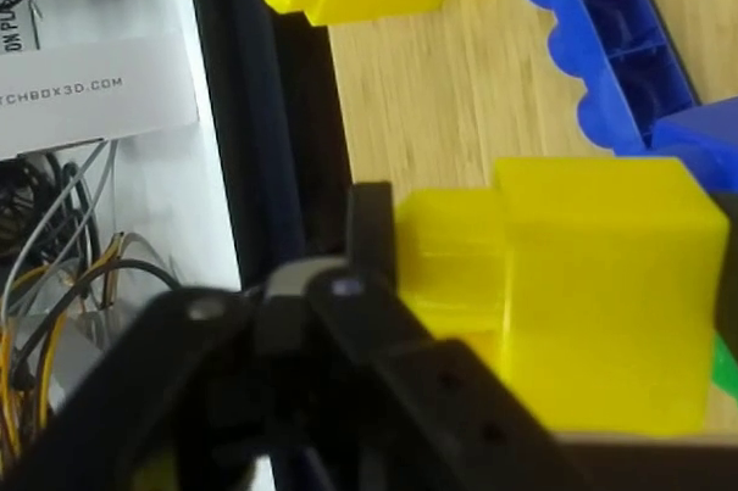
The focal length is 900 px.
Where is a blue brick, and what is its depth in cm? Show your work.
Position in the image: (611, 48)
Endpoints: (550, 51), (653, 4)
Apparent span = √((653 − 550)² + (51 − 4)²) = 113 px
Physical span ≈ 4.6 cm
Distance from the camera = focal length × physical span / apparent span = 900 × 4.6 / 113 = 36.6 cm
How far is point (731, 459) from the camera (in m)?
0.094
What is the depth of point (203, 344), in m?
0.107
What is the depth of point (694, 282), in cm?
15.6
